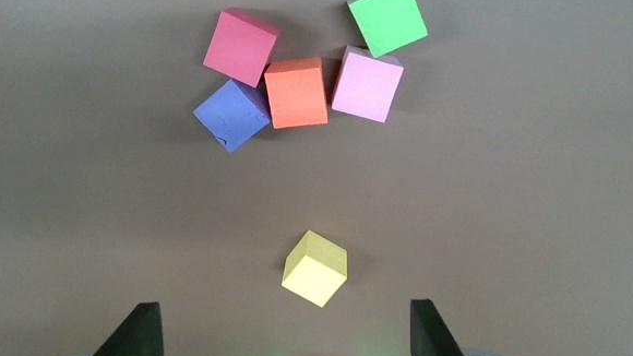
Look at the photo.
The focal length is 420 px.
For the pink block @ x=242, y=42, what's the left/right correction for the gripper? In cm, please. A rough figure will do.
=> 6 centimeters left
How far off is the pink block @ x=242, y=42 from whoever took this picture? In cm, please. A rough figure will do.
=> 43 centimeters
how far is the orange cube @ x=294, y=81 in front of gripper along the direction its pointing
In cm, please. A rough figure will do.
=> 29 centimeters
